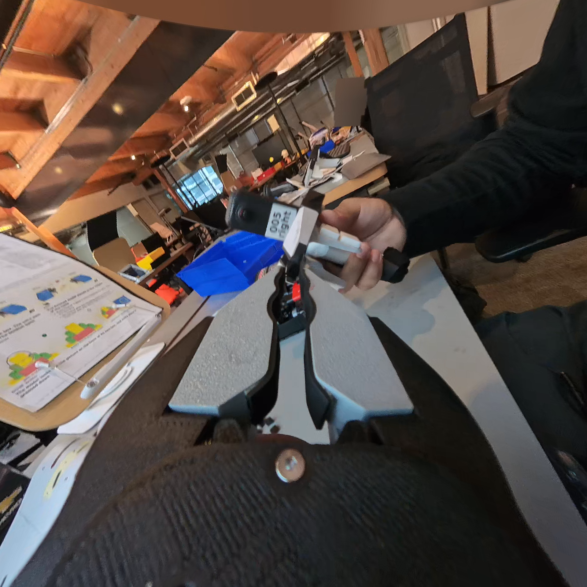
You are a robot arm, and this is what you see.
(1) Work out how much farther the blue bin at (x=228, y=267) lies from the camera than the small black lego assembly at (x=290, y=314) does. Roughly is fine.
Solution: approx. 9 inches
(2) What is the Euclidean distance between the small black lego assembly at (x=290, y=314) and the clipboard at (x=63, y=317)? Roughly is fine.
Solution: approx. 18 inches
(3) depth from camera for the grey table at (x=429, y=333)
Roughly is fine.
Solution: approx. 10 inches
